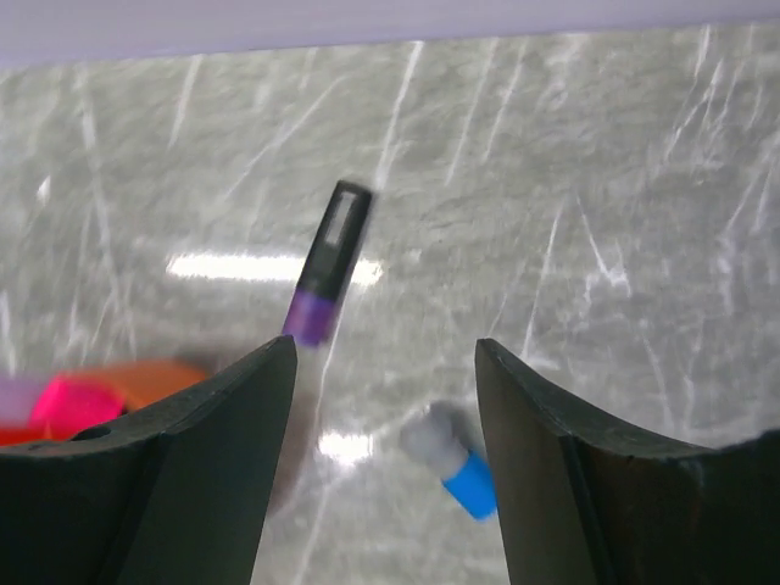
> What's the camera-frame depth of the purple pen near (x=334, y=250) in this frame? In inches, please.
Around 12 inches.
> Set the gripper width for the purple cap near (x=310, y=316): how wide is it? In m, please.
roughly 0.03 metres
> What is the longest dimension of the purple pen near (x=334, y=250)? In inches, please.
Looks like 4 inches.
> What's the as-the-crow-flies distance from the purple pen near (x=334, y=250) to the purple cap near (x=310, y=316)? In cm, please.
About 4 centimetres, straight-line.
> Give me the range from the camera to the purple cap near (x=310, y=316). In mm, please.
Looks like 301 millimetres.
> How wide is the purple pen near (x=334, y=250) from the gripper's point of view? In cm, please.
Somewhere near 3 centimetres.
